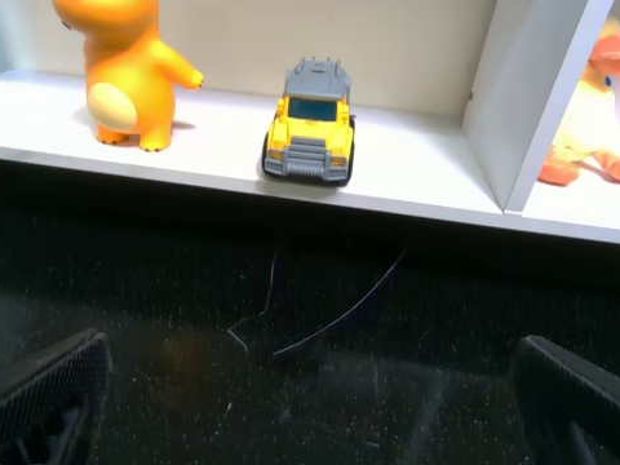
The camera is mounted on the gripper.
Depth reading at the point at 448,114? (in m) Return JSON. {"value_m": 0.449}
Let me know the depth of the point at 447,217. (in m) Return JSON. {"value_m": 0.304}
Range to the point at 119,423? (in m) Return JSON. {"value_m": 0.238}
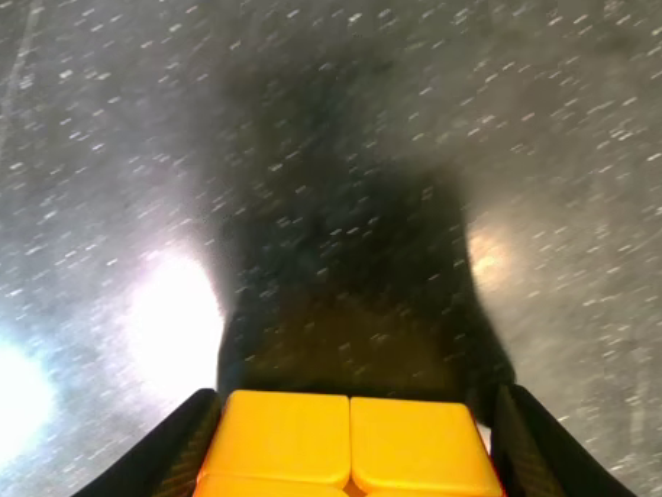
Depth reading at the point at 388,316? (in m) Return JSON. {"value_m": 0.098}
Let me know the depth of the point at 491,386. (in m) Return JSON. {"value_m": 0.102}
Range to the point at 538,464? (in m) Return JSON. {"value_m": 0.073}
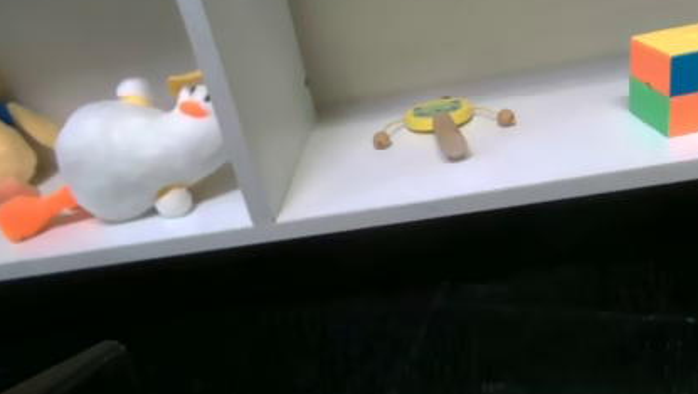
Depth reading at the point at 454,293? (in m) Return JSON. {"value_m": 0.368}
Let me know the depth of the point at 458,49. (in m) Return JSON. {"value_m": 0.469}
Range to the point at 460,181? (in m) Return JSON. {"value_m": 0.319}
